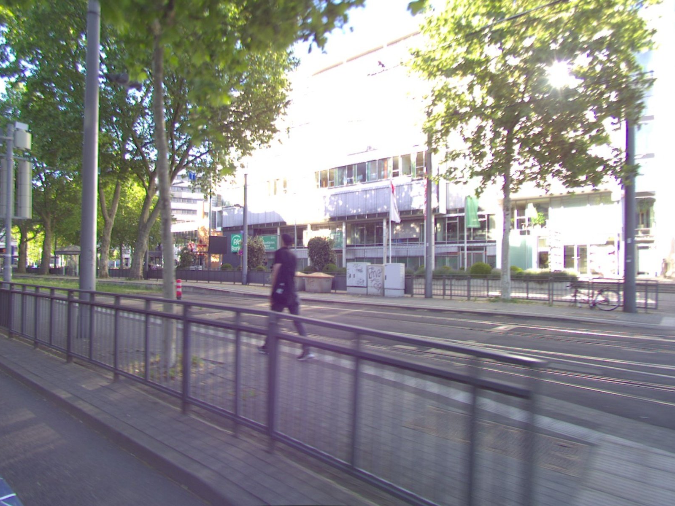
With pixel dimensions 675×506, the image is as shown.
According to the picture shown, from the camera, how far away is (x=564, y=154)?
13.5 meters

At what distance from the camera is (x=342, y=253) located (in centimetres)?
5222

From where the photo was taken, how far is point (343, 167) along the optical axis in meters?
48.9

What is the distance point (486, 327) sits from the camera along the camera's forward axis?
1037cm

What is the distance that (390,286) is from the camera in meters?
18.5

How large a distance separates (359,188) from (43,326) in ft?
135

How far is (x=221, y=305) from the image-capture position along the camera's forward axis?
48.3 ft

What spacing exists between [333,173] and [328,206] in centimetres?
378

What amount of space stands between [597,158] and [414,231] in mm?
29487

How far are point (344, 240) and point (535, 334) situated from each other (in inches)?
1575

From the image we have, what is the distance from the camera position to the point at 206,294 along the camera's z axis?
20.0 m

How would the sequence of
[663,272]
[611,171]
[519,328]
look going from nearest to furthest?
[519,328] < [611,171] < [663,272]

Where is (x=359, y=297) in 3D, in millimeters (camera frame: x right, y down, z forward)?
(946, 1946, 19005)

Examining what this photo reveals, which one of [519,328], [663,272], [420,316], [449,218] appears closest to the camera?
[519,328]

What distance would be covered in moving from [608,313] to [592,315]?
82 cm

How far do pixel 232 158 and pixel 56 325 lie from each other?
21.6 feet

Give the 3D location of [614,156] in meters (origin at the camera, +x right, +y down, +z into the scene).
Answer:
(8.05, -2.75, 12.90)

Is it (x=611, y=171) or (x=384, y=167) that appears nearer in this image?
(x=611, y=171)

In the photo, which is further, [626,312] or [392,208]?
[392,208]

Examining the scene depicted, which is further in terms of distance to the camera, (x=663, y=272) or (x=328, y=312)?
(x=663, y=272)

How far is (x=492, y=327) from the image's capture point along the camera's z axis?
10242 mm

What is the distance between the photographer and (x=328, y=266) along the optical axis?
40361 millimetres

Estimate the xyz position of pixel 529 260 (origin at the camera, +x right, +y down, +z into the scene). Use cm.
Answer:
(1687, 63, 3860)
